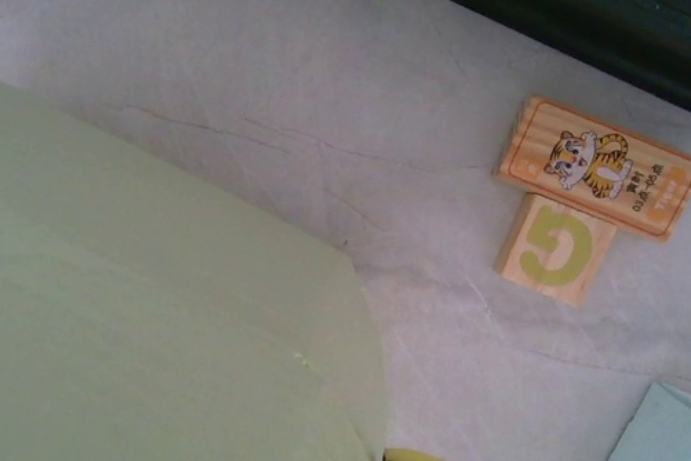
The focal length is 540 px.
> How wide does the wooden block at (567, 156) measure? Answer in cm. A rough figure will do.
3
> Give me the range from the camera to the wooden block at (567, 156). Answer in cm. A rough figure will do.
18
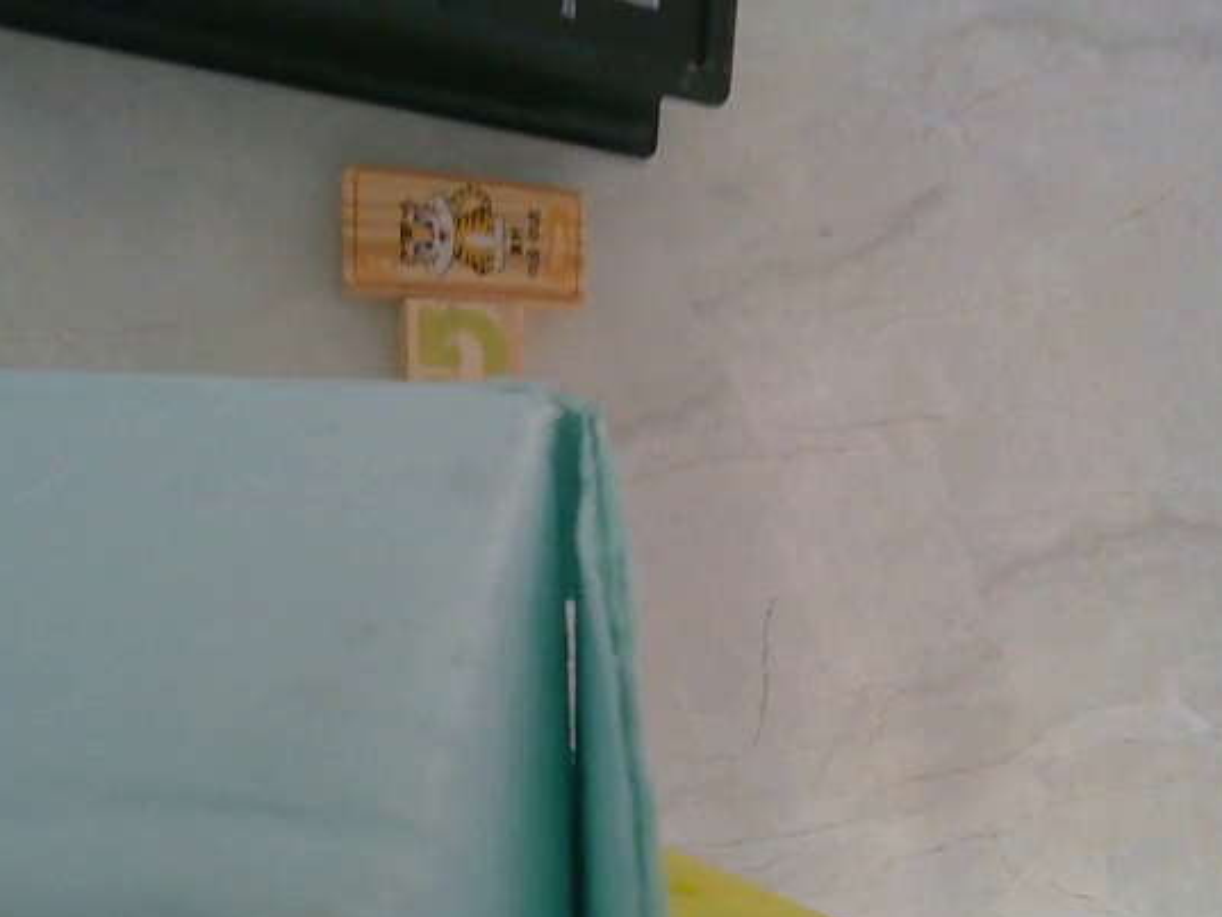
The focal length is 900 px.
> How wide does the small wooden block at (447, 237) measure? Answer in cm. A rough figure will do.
3
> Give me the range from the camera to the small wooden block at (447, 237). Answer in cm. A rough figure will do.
21
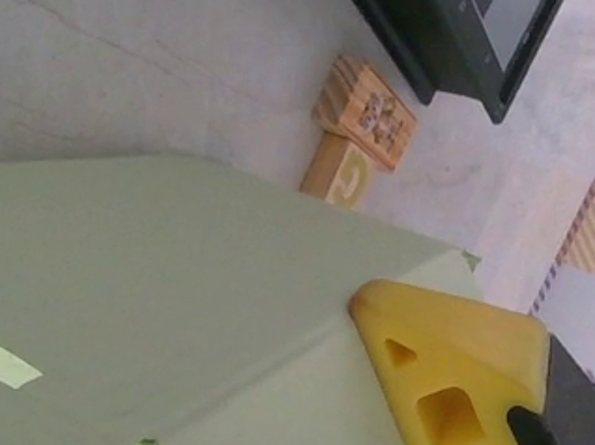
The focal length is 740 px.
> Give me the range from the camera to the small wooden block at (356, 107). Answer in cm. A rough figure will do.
31
